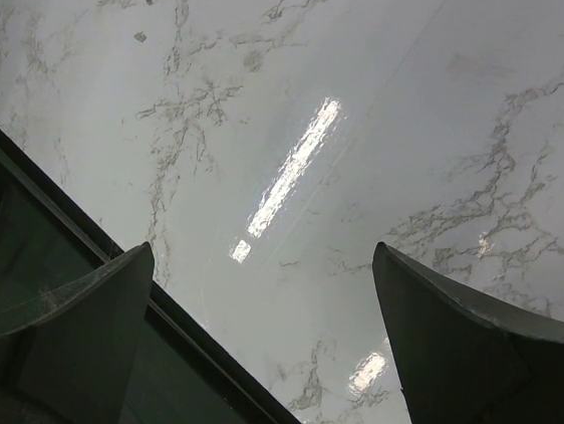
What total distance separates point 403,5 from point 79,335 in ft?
0.706

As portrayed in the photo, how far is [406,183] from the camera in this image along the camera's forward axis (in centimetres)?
21.7

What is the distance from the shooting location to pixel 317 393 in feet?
0.812

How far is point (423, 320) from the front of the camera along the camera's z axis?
0.106 meters

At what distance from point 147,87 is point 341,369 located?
0.229 m

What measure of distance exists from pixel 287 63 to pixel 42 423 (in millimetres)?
212

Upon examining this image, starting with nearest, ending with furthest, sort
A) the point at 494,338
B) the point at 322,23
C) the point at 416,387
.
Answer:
1. the point at 494,338
2. the point at 416,387
3. the point at 322,23

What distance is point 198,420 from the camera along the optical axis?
0.919 ft

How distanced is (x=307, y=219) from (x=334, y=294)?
48mm

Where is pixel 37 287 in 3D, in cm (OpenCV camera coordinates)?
(-21.0, 6.5, 32.8)

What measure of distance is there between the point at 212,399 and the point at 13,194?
9.61 inches

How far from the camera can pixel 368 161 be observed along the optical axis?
223mm

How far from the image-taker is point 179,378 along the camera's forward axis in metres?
0.283

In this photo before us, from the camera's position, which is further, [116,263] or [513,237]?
[513,237]

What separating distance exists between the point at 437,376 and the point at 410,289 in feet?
0.080

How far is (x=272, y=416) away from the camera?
26.2cm

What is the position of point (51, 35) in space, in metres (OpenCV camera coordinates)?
(-0.186, -0.142, 0.303)

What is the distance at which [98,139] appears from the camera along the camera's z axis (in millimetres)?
294

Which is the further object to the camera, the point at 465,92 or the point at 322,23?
the point at 322,23

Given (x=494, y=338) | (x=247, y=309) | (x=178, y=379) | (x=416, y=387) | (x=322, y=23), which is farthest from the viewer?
(x=178, y=379)

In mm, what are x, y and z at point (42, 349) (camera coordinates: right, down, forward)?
(-47, 27, 76)

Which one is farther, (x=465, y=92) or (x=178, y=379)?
(x=178, y=379)

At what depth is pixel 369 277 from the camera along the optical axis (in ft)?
0.751
